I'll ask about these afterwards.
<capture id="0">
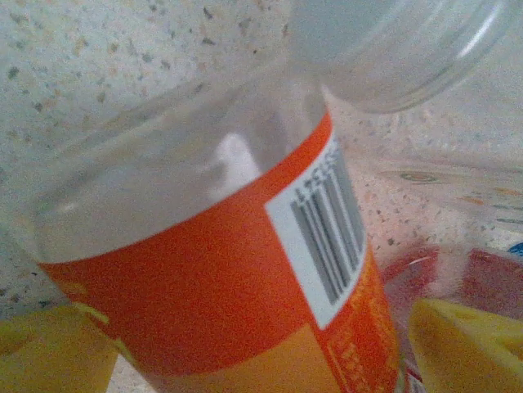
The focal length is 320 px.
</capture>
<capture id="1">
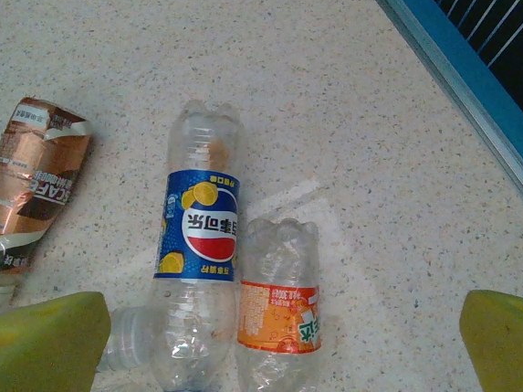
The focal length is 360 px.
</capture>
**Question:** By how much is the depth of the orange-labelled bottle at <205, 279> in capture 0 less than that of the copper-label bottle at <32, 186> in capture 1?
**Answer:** 23.1 cm

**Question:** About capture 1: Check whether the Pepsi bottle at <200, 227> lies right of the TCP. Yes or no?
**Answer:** no

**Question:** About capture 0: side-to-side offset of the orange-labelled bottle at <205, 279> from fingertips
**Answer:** left 0.8 cm

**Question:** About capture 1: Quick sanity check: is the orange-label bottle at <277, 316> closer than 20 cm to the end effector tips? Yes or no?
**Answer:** yes

